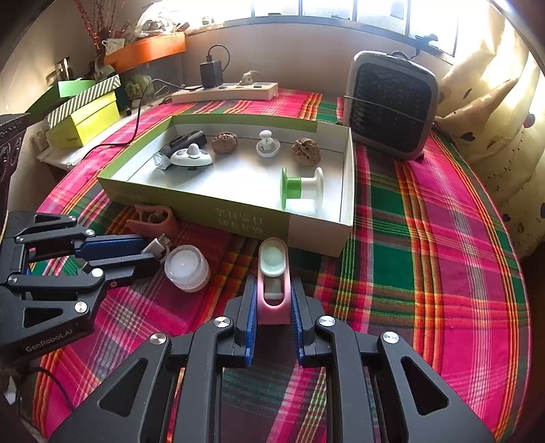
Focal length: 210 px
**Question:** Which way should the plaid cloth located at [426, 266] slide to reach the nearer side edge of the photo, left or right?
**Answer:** right

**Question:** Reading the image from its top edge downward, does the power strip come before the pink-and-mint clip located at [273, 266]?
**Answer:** yes

